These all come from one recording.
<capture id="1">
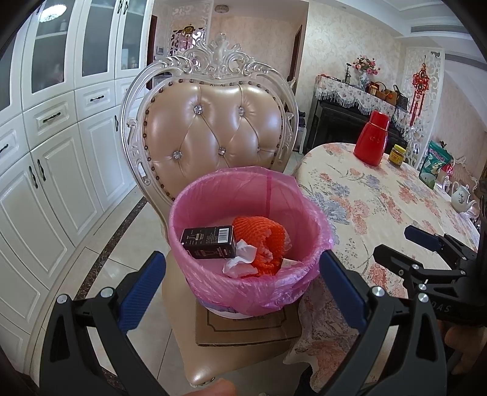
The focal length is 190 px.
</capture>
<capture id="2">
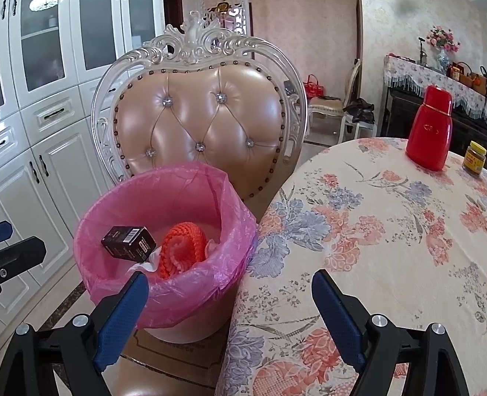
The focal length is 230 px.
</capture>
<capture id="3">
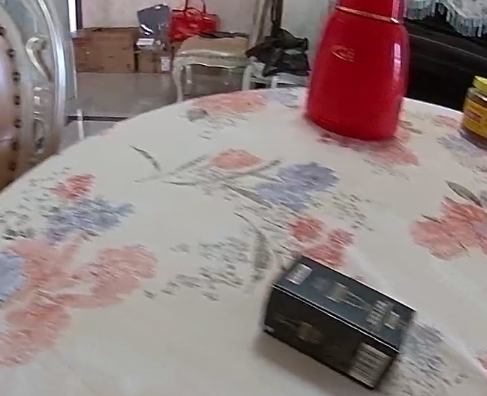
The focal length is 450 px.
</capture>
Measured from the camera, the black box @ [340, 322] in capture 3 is 23.5 centimetres away.
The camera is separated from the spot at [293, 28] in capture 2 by 305.9 centimetres.
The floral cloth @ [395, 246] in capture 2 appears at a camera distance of 27.6 centimetres.
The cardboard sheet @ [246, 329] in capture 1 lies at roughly 32.6 centimetres from the camera.
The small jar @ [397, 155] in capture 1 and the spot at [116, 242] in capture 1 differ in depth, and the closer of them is the small jar @ [397, 155] in capture 1.
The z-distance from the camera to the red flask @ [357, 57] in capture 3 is 55.6 centimetres.
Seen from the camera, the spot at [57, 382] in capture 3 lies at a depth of 21.6 centimetres.
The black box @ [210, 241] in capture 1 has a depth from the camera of 27.9 centimetres.
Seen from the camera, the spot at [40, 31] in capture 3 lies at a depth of 50.1 centimetres.
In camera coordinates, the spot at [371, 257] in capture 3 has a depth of 35.9 centimetres.
